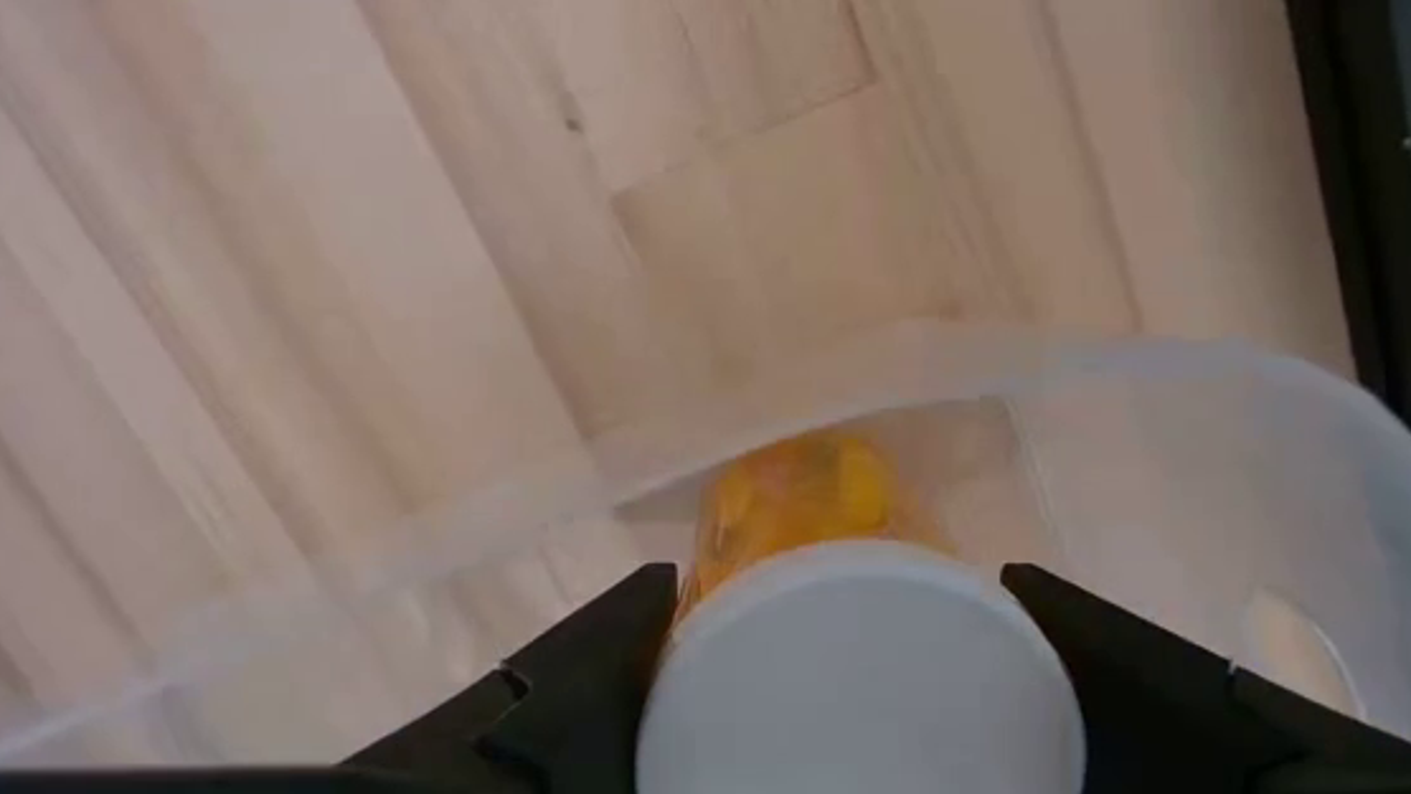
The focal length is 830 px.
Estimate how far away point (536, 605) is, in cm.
16.0
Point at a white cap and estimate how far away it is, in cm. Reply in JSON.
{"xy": [864, 749], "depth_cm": 8.0}
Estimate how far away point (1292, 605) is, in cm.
15.7
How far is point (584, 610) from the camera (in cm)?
8.8
